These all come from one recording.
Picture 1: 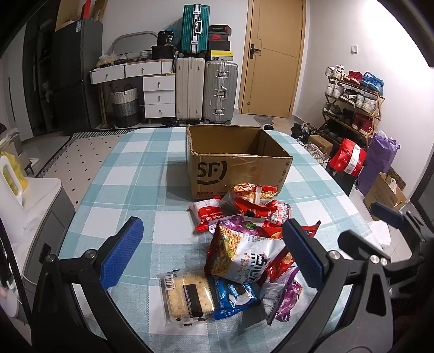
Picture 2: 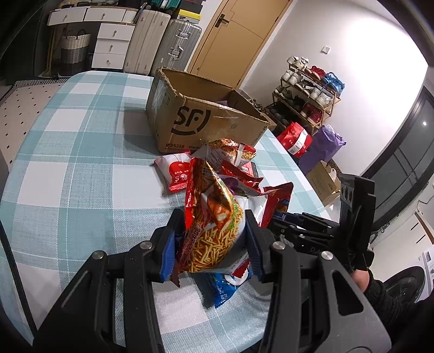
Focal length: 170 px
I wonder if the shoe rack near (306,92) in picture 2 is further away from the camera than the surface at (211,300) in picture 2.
yep
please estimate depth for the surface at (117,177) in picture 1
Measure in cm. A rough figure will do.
37 cm
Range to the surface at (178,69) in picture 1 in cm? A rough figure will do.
144 cm
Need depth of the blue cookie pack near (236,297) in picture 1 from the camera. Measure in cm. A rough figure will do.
16 cm
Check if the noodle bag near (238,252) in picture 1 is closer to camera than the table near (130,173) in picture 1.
yep
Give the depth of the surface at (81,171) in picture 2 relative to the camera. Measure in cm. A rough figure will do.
18 cm
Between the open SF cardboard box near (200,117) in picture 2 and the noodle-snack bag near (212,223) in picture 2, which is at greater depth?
the open SF cardboard box
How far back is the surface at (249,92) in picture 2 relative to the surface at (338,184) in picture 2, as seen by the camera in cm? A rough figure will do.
129 cm
